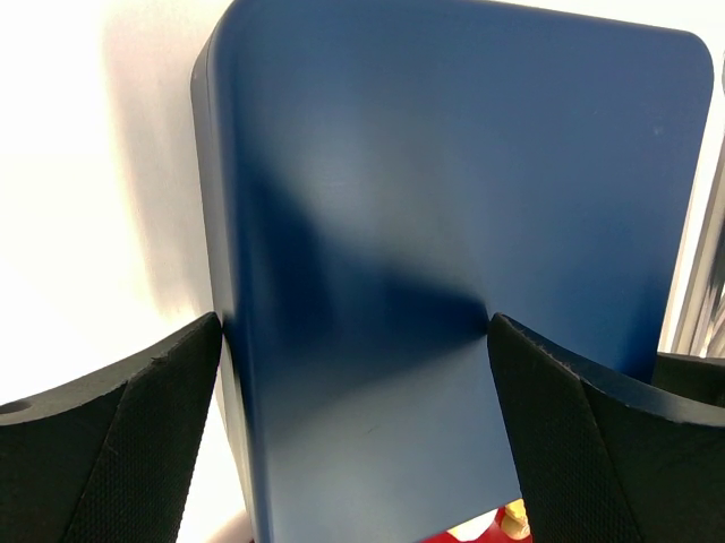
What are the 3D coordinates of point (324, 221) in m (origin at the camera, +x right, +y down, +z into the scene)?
(-0.010, -0.013, 0.112)

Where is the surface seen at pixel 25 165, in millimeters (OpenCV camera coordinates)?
(-101, -32, 132)

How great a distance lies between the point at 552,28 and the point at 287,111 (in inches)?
3.28

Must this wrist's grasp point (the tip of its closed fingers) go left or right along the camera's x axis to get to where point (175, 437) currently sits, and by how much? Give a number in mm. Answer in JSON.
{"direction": "left", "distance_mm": 45}

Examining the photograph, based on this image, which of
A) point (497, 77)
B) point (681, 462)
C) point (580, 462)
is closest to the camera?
point (681, 462)

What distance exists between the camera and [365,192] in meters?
0.115

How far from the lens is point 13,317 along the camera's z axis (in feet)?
0.462

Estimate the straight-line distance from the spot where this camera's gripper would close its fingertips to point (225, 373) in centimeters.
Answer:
4.6

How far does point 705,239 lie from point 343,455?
289 millimetres

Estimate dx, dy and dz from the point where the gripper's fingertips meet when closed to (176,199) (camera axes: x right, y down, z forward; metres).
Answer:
(-0.061, -0.044, 0.002)

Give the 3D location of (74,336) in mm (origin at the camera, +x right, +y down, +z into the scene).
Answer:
(-98, 21, 150)

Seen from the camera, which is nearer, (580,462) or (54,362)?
(580,462)

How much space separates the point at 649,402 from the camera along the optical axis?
0.256 ft

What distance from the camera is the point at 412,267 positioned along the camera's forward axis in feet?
0.415

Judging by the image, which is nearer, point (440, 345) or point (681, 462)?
point (681, 462)

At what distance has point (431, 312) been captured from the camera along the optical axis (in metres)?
0.134

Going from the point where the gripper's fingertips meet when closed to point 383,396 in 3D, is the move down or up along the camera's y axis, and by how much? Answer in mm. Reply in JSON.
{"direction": "down", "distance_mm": 19}

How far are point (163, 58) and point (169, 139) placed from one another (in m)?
0.025

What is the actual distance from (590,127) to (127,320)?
0.556ft

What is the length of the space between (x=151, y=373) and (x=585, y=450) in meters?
0.093

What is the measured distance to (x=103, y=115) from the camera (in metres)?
0.136

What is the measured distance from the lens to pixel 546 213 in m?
0.145

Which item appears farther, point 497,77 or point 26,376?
point 26,376

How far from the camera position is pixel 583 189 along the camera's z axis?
149 millimetres

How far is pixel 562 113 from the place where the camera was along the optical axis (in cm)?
13.6

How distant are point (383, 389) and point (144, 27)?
13.2 centimetres

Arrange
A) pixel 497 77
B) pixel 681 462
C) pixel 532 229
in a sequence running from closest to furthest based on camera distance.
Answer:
pixel 681 462, pixel 497 77, pixel 532 229
